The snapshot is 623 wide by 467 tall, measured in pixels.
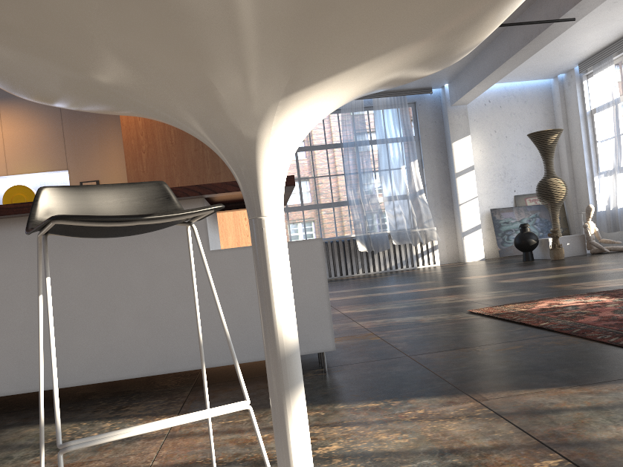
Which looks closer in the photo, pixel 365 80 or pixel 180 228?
pixel 365 80

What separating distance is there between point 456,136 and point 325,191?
3.17 m

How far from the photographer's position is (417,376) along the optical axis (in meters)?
2.85

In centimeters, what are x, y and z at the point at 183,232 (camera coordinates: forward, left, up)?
(314, 60, 1)

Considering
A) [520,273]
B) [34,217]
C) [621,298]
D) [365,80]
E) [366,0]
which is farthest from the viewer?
[520,273]

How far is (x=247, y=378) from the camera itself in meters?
3.33

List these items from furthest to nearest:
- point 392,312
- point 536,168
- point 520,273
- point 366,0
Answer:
point 536,168
point 520,273
point 392,312
point 366,0

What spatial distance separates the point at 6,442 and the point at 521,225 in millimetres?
10539

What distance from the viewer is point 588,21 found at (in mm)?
11053

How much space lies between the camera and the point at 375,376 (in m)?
2.96

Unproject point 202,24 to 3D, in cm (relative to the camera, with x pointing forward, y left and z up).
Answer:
(73, 12, 23)

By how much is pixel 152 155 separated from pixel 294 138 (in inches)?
177

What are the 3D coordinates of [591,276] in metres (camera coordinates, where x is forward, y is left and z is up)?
(6.84, -2.97, -0.46)

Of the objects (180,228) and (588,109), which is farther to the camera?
(588,109)

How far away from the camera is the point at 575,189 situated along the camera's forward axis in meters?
14.7

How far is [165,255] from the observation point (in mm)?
3129

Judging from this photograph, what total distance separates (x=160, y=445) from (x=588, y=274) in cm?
611

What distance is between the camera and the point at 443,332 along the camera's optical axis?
4.09 meters

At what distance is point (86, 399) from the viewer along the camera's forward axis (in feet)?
10.9

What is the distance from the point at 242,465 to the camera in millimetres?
1897

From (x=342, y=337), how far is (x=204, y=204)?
1.69 metres

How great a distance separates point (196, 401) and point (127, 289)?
0.63 meters

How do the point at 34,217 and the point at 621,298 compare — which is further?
the point at 621,298
